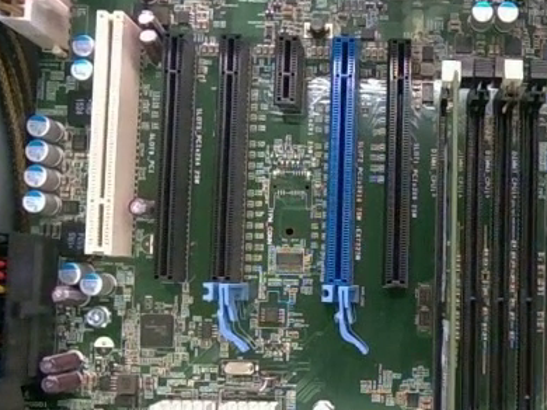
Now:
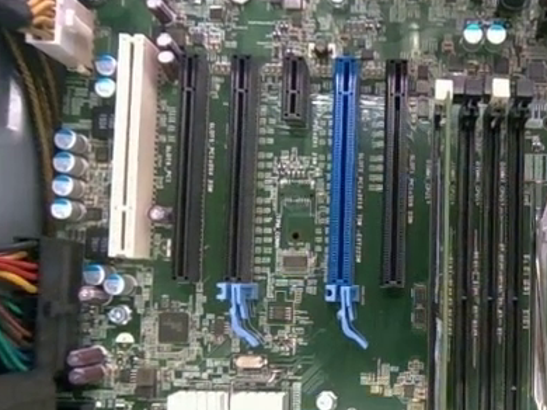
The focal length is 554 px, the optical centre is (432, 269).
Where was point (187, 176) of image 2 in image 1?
[171, 166]
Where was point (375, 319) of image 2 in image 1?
[376, 322]
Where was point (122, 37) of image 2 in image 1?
[100, 14]
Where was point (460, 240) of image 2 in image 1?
[469, 236]
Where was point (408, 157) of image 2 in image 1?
[412, 146]
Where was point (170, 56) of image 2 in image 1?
[152, 35]
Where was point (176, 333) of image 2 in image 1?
[159, 337]
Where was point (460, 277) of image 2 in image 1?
[469, 276]
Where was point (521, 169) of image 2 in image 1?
[534, 158]
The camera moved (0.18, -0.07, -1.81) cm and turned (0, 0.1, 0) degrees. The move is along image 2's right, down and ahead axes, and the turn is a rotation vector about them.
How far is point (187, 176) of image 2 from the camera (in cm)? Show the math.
In image 1: (171, 166)
Lens distortion: small
Without the rotation = (171, 166) rotated by (0, -0.1, 0) degrees = (170, 166)
Shift in x = 170 - 187 = -17 px
Pixels from centre = 170 - 432 = -262 px
Depth = (focal length × move right - pixels from centre × move ahead) / shift = (554 × 0.18 - (-262) × (-1.81)) / (-17) = (99.72 - 474.22) / (-17) = -374.5 / (-17) = 22.0 cm
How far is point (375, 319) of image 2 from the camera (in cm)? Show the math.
In image 1: (376, 322)
Lens distortion: small
Without the rotation = (376, 322) rotated by (0, -0.1, 0) degrees = (375, 322)
Shift in y = 322 - 319 = 3 px, too small to triangulate
Depth by eye ≈ 22.2 cm
